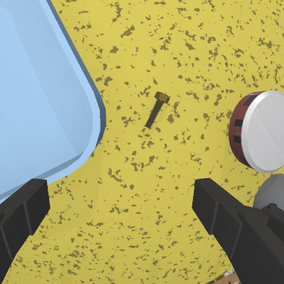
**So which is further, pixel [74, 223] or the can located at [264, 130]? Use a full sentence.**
Of pixel [74, 223] and the can located at [264, 130], the more remote from the camera is pixel [74, 223].

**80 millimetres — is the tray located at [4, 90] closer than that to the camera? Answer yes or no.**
no

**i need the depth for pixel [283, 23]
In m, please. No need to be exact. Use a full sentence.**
Pixel [283, 23] appears at a camera distance of 0.19 metres.

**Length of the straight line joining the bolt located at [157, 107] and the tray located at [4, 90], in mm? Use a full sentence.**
distance from the bolt located at [157, 107] to the tray located at [4, 90] is roughly 163 millimetres

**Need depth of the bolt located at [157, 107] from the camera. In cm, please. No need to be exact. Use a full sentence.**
In this image, the depth of the bolt located at [157, 107] is roughly 19 centimetres.

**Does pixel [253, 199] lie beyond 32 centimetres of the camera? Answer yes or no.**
no

